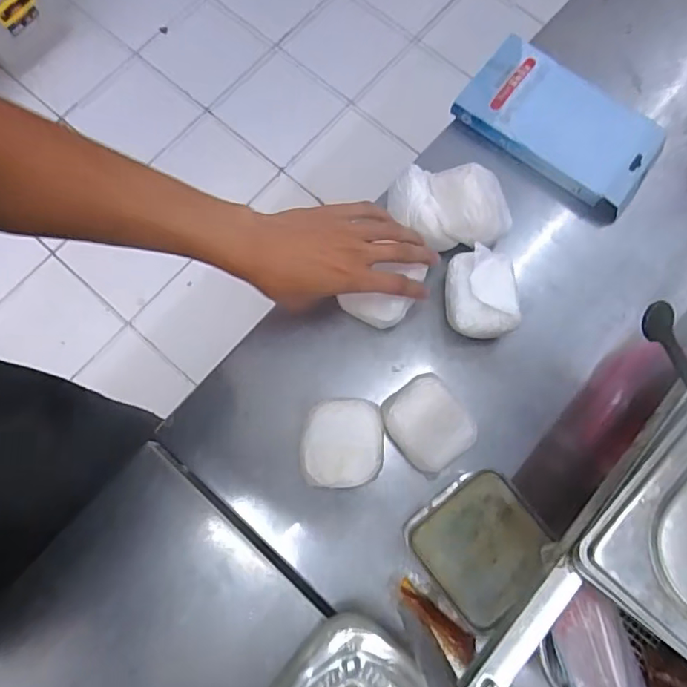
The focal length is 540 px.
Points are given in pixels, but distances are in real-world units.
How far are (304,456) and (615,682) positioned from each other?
28.5 centimetres

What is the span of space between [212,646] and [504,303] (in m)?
0.413

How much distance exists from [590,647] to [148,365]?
1.252 m

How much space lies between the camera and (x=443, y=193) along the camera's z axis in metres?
0.513

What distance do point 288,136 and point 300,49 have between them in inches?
11.09

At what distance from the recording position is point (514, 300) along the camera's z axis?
0.503 meters

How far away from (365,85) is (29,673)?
1.604 metres

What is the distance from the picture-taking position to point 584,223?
577 millimetres

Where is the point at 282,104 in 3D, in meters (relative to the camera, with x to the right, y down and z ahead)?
(-0.184, -0.716, 1.619)

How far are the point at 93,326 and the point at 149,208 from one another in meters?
1.140

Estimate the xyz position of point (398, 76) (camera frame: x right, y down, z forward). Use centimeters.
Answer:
(16.4, -80.7, 162.6)

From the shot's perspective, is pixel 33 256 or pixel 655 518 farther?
pixel 33 256

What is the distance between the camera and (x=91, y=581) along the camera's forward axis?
49.3 centimetres

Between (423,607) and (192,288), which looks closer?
(423,607)

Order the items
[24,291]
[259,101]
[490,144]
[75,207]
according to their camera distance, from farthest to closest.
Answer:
[259,101] > [24,291] > [490,144] > [75,207]

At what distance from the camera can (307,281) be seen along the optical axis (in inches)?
17.81

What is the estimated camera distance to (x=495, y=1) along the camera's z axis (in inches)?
60.97

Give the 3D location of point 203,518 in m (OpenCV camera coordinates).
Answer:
(-0.134, 0.168, 0.515)

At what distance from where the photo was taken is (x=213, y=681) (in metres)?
0.486

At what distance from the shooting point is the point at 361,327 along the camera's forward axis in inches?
21.86

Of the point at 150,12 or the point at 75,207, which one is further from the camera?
the point at 150,12

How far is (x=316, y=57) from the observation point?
1648mm

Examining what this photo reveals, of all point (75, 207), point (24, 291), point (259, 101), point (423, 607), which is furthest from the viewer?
point (259, 101)
